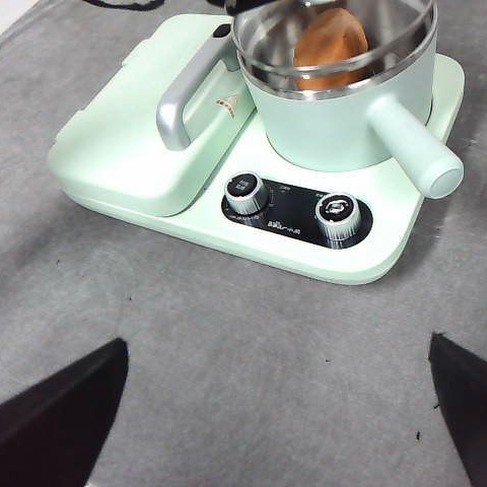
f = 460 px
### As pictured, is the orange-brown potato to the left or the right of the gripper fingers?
right

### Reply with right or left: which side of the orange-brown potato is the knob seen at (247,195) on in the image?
left

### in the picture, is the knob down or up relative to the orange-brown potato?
down

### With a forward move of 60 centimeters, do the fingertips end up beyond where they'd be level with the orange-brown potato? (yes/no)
yes

